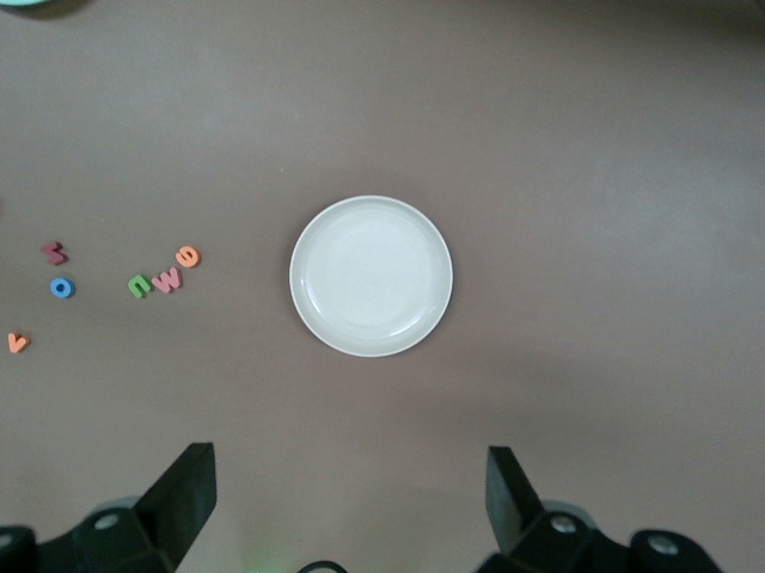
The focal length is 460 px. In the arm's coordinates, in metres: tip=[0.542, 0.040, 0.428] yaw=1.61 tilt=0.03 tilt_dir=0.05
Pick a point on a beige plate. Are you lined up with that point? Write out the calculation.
Beige plate: pixel (372, 275)
Where the gripper would land: (373, 285)
Gap right in the image ≈ -0.001 m
Gap up in the image ≈ 0.013 m
Image right, in the arm's axes = (cos(yaw), sin(yaw)) = (cos(1.61), sin(1.61)) = (-0.039, 0.999)
Image up, in the arm's axes = (-sin(yaw), cos(yaw)) = (-0.999, -0.039)
Move = gap right × image right + gap up × image up = -0.001 × (-0.039, 0.999) + 0.013 × (-0.999, -0.039) = (-0.013, -0.002) m
Target = tip + move = (0.542, 0.040) + (-0.013, -0.002) = (0.529, 0.038) m
Distance to move = √((-0.013)² + (-0.002)²) = 0.013 m
Lined up (within 0.02 m)? 0.013 < 0.02, so yes
